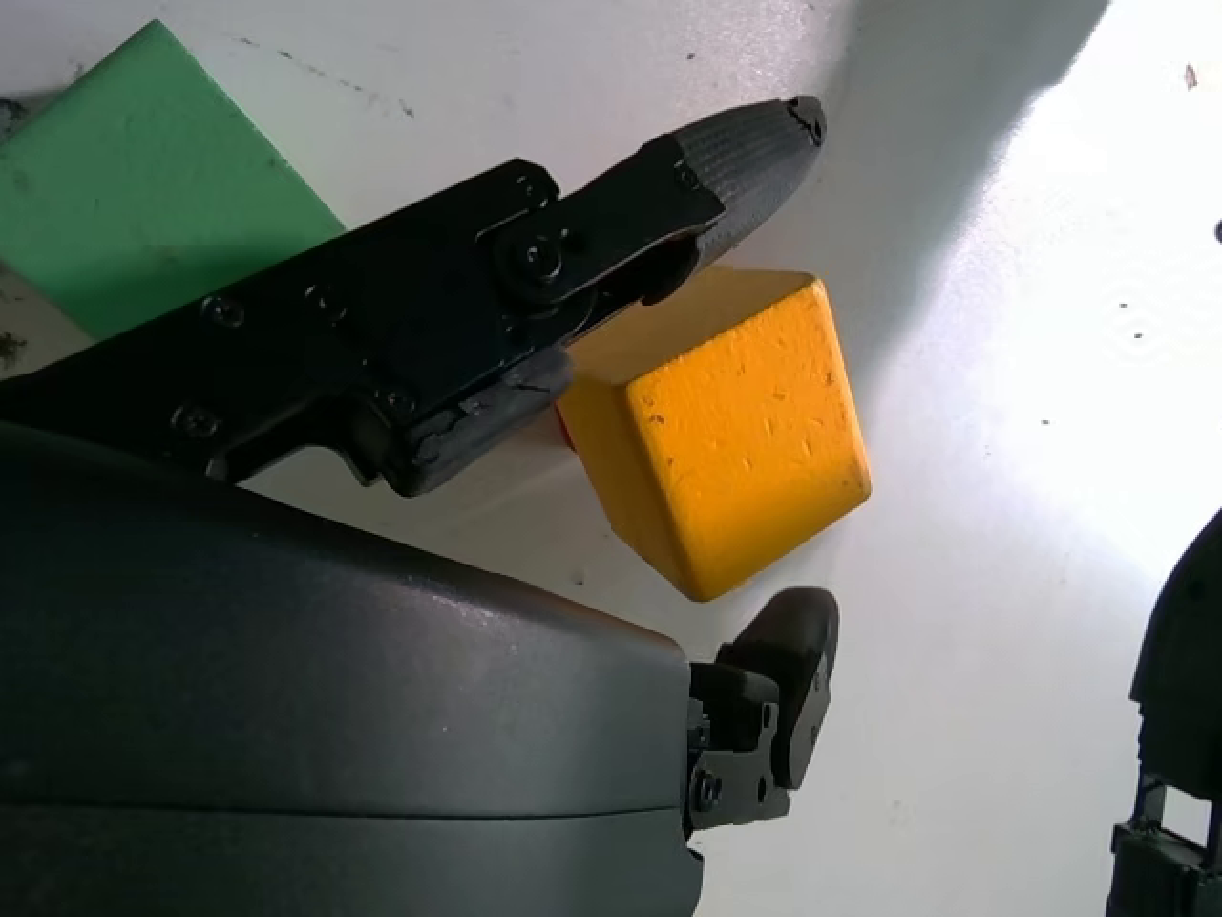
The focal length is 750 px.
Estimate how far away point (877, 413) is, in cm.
27.1
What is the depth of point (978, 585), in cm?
32.0
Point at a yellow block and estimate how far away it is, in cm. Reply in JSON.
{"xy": [711, 419], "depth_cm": 13.5}
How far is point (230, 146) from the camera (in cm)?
12.7
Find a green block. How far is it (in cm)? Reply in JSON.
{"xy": [146, 195], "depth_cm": 12.4}
